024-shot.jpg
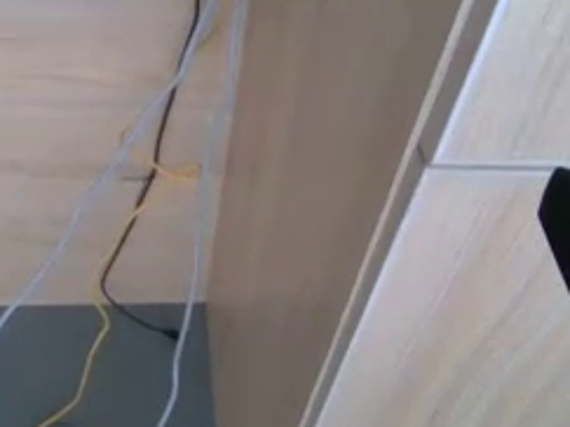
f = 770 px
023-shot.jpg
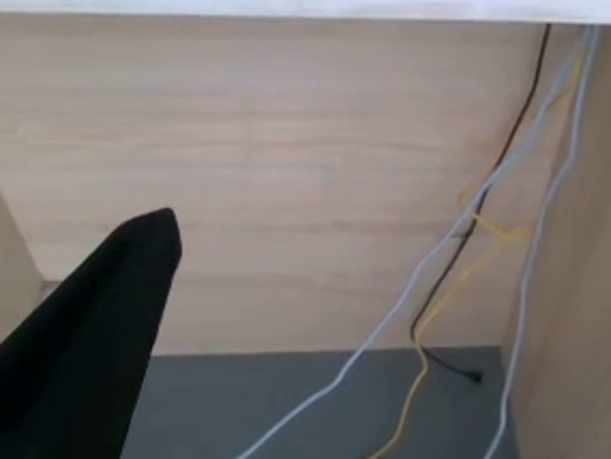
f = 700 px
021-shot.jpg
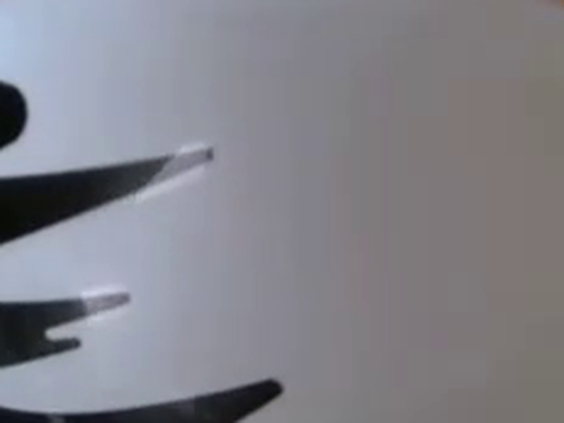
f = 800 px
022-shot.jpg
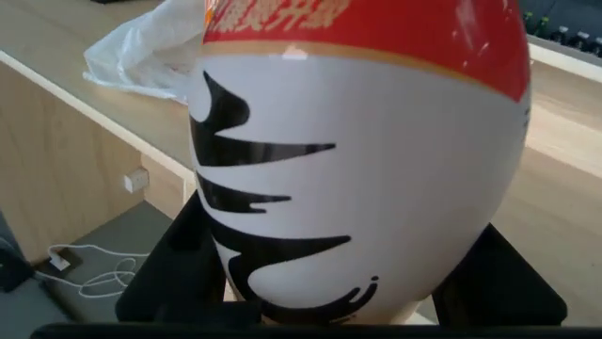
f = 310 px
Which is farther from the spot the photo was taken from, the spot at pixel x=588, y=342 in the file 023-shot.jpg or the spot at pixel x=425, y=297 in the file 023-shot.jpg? spot at pixel x=425, y=297 in the file 023-shot.jpg
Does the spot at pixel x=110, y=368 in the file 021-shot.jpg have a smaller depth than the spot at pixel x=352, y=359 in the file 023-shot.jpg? yes
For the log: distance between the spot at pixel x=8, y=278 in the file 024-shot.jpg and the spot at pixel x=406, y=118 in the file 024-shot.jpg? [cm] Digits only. 88.6
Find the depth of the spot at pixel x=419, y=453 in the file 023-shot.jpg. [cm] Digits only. 107.8
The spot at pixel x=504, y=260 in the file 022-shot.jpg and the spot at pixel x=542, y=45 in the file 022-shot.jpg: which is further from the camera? spot at pixel x=542, y=45 in the file 022-shot.jpg
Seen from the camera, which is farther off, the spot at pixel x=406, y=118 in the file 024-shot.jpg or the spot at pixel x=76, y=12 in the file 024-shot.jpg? spot at pixel x=76, y=12 in the file 024-shot.jpg
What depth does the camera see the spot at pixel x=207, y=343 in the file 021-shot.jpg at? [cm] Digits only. 6.1
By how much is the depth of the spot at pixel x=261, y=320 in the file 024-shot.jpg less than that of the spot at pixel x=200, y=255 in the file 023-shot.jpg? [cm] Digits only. 29.1
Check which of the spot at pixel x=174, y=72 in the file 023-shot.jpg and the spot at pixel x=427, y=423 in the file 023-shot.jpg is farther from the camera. spot at pixel x=427, y=423 in the file 023-shot.jpg
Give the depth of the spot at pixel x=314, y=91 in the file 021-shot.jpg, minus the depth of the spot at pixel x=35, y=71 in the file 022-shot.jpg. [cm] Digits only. -35.2
